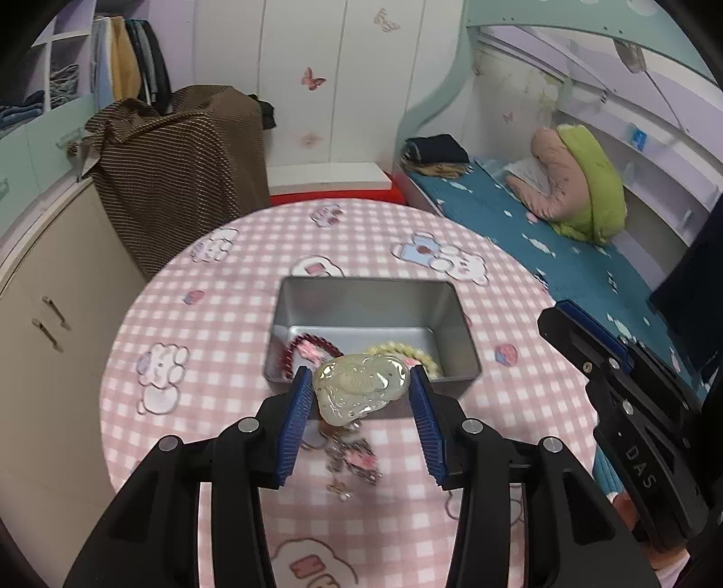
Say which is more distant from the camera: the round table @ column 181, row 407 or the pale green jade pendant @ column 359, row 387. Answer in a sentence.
Between the pale green jade pendant @ column 359, row 387 and the round table @ column 181, row 407, the one that lies farther from the camera is the round table.

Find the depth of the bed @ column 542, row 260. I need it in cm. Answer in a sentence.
Along the camera's viewing axis, the bed @ column 542, row 260 is 93.0 cm out.

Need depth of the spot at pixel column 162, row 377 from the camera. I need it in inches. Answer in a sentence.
Looking through the camera, the spot at pixel column 162, row 377 is about 8.4 in away.

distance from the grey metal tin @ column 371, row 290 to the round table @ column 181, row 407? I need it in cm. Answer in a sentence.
As the crow flies, the grey metal tin @ column 371, row 290 to the round table @ column 181, row 407 is 20.2 cm.

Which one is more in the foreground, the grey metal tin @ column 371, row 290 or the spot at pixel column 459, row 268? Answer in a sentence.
Comparing the grey metal tin @ column 371, row 290 with the spot at pixel column 459, row 268, the nearer to the camera is the grey metal tin @ column 371, row 290.

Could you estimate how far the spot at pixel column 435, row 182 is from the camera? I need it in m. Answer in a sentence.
The depth of the spot at pixel column 435, row 182 is 1.270 m.

